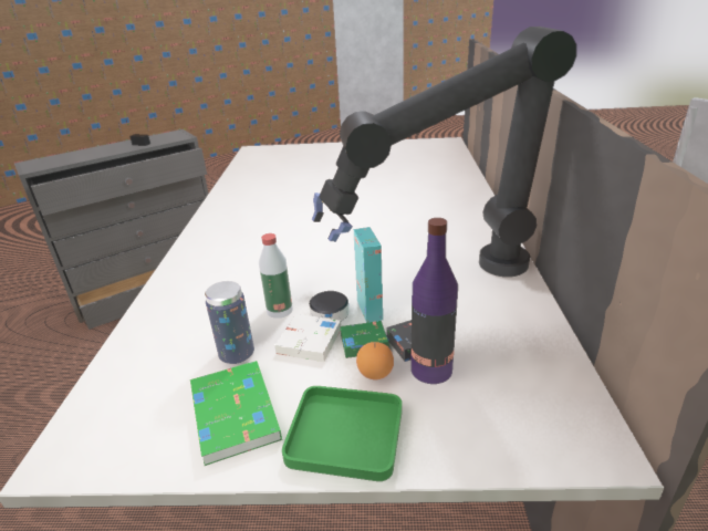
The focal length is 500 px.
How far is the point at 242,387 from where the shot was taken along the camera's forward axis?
0.87 metres

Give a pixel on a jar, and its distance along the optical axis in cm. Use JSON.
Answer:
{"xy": [229, 322], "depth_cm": 89.8}

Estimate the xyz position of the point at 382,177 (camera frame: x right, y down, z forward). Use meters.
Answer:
(0.101, -0.314, 1.772)

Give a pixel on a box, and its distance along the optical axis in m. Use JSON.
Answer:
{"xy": [362, 336], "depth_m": 0.963}

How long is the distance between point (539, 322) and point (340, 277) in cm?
46.3

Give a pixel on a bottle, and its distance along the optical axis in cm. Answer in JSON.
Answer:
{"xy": [274, 278], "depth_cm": 102.3}

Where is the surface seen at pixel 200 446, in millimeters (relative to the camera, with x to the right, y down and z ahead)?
(-235, 277, 761)

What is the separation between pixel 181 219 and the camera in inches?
92.54

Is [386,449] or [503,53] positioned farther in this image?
[503,53]

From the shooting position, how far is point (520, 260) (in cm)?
116.5

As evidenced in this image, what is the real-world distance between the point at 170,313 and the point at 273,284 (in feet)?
0.86

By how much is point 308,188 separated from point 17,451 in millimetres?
1311

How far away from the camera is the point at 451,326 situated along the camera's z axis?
2.723ft

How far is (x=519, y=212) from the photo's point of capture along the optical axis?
1094mm

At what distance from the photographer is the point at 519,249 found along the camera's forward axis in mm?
1170

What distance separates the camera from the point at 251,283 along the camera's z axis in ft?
3.94

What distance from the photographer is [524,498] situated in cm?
70.9

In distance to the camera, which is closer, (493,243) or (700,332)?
(700,332)

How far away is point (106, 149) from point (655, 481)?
87.87 inches
